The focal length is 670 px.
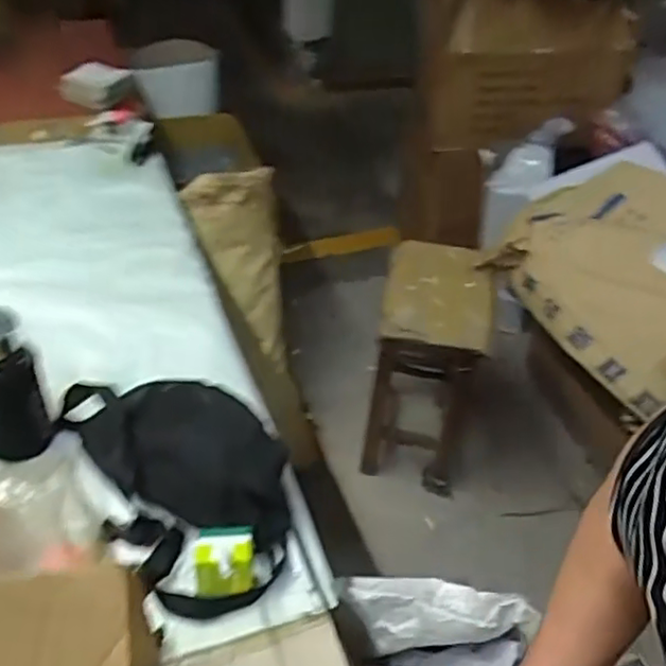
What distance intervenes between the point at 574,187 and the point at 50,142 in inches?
49.67

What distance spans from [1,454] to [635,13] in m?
2.323

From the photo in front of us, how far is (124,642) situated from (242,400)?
0.435 meters

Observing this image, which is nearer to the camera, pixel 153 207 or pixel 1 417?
pixel 1 417

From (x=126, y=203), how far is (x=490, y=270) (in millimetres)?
826

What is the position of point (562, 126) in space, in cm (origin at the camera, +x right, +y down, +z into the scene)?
(73.1, -65.7, 213.1)

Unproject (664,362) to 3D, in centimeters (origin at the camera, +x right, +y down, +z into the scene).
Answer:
(63.5, 5.6, 128.3)

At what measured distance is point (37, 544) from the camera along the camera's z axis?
2.007 ft

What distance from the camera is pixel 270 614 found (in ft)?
2.143

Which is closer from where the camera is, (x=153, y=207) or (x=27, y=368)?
(x=27, y=368)

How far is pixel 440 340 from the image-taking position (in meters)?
1.373

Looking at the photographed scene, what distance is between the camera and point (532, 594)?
5.208 ft

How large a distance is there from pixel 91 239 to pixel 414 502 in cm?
101.8

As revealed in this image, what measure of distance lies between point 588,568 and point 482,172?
6.505ft

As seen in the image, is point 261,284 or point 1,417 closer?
point 1,417

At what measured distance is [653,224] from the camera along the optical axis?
5.121ft

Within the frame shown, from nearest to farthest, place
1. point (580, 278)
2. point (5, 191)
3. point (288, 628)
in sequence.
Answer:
1. point (288, 628)
2. point (5, 191)
3. point (580, 278)

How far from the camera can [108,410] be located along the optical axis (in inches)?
28.89

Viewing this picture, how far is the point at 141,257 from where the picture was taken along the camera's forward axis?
1126mm

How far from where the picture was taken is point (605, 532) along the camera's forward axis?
1.436 ft

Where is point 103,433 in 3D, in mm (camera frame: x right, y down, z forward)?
(-250, 109, 727)

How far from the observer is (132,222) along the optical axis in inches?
49.07

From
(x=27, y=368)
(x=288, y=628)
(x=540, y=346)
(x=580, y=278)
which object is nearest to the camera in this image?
(x=288, y=628)
